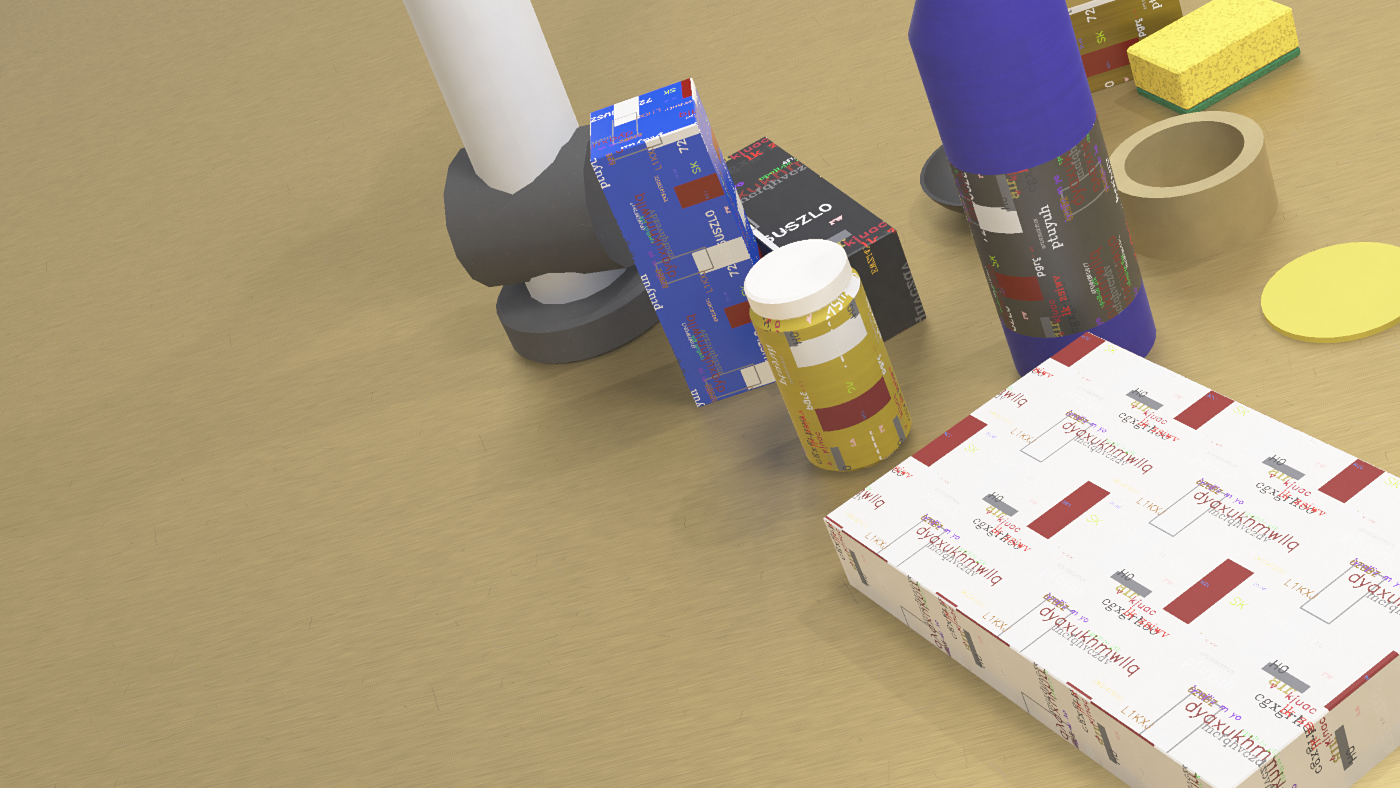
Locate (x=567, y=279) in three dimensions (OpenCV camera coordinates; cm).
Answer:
(-9.3, -8.0, 143.8)

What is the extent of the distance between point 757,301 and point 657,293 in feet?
0.456

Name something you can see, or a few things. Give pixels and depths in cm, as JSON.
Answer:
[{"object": "sponge", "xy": [1213, 53], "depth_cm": 141.1}, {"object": "coaster", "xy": [1336, 293], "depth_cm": 120.2}]

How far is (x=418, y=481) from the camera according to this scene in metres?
1.396

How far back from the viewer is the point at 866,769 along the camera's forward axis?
1030mm

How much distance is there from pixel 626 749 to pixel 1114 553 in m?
0.284

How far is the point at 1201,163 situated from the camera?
4.408ft

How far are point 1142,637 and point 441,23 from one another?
64.4 centimetres

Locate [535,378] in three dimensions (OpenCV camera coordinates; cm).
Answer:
(-11.7, -1.1, 145.2)

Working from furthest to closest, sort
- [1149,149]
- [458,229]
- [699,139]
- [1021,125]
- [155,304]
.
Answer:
1. [155,304]
2. [458,229]
3. [1149,149]
4. [699,139]
5. [1021,125]

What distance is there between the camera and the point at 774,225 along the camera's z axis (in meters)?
1.359

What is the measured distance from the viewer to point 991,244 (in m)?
1.182

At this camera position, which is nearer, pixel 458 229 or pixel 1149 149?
pixel 1149 149

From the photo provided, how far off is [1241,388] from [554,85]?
50.9cm

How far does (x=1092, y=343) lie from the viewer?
116.5 cm

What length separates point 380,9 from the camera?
2.179 m

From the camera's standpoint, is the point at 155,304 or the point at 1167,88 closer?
the point at 1167,88

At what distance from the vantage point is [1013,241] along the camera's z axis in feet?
3.834
